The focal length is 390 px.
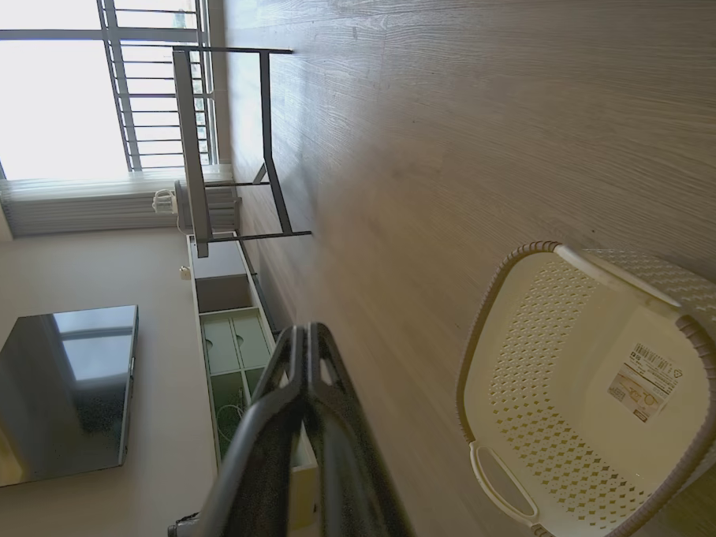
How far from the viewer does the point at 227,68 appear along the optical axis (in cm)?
313.4

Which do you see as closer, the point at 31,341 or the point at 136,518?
the point at 136,518

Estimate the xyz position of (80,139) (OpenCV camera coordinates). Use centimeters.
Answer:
(-244.5, -114.3, 310.7)

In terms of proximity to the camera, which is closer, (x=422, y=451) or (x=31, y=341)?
(x=422, y=451)

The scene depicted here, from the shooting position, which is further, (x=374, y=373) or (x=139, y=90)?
(x=139, y=90)

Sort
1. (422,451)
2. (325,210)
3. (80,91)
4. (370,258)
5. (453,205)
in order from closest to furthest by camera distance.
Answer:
(453,205) → (422,451) → (370,258) → (325,210) → (80,91)

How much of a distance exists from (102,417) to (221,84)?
2.79 m

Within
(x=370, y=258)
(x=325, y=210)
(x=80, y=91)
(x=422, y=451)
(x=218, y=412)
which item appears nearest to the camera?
(x=422, y=451)

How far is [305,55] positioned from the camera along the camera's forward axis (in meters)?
1.41

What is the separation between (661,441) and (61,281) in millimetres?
3304

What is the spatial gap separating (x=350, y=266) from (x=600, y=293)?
0.84 metres

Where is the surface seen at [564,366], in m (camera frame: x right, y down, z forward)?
(0.245, 0.117, 0.500)

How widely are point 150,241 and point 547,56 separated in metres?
3.40

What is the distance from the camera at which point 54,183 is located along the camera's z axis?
10.217 ft

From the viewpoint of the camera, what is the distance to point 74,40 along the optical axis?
2765mm

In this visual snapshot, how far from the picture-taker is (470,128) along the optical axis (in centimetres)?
68.7

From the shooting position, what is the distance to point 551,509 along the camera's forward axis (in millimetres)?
462

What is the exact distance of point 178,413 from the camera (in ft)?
6.08

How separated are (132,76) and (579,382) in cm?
377.6

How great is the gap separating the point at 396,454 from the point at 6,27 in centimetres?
393.4

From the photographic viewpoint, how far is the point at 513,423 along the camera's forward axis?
0.52 meters

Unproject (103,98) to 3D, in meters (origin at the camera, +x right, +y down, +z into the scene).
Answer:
(-2.163, -1.458, 3.034)

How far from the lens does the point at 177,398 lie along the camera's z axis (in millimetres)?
1924
